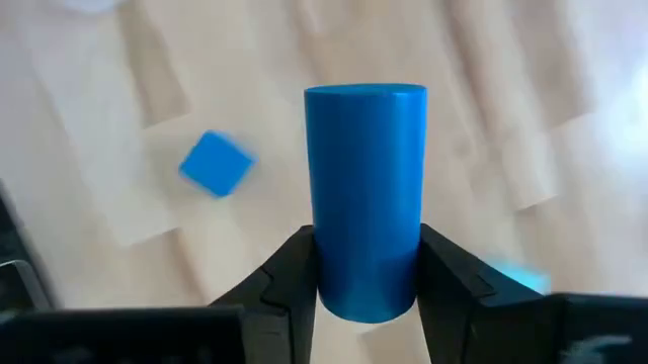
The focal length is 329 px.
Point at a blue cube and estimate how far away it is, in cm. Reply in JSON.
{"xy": [216, 161], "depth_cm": 19.8}
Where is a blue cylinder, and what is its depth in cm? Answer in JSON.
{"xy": [367, 193], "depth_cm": 7.5}
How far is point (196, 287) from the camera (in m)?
0.229
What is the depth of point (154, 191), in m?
0.223
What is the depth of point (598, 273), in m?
0.248
